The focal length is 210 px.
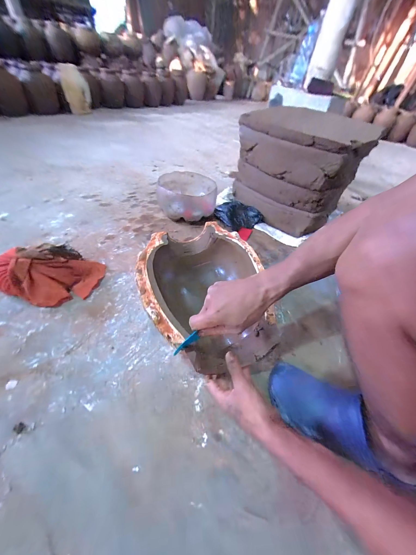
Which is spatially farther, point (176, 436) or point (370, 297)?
point (176, 436)

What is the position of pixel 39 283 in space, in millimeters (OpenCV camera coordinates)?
(-423, 16, 525)

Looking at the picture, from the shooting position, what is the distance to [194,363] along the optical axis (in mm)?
368

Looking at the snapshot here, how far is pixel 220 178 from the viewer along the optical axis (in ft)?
4.250

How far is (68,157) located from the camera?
139.5 cm

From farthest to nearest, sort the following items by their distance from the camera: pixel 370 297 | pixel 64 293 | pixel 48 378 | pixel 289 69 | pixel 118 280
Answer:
pixel 289 69
pixel 118 280
pixel 64 293
pixel 48 378
pixel 370 297

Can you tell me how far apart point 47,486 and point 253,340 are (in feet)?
1.331

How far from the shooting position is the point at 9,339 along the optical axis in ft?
1.537

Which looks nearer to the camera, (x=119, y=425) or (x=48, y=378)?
(x=119, y=425)

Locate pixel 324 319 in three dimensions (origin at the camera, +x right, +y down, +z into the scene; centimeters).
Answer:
(33.3, 12.0, 59.8)

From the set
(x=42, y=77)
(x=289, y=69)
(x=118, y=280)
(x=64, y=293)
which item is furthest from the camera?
(x=42, y=77)

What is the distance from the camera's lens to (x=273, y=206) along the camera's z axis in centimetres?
85.4

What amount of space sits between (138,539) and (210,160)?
169.2 centimetres

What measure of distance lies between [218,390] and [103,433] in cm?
22.2

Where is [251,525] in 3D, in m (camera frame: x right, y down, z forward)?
(0.066, 0.379, 0.319)

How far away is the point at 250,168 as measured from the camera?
0.840m

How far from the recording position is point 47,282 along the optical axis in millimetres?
529

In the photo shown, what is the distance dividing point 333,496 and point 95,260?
72.5cm

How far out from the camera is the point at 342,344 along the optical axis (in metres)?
0.541

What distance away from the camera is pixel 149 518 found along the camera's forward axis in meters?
0.313

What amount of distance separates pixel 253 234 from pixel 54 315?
2.370 feet

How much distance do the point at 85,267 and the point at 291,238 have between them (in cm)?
75.4

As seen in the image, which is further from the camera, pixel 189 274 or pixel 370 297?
pixel 189 274
